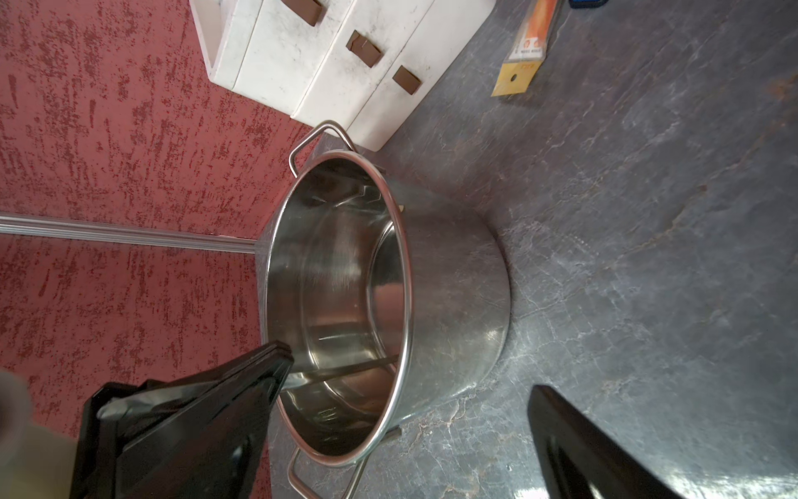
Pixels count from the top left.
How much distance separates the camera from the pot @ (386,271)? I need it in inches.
Its depth is about 16.5 inches.
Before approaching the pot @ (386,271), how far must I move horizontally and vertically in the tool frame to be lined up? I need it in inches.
Move 0.6 inches left and 5.2 inches down.
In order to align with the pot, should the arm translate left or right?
Left for the pot.
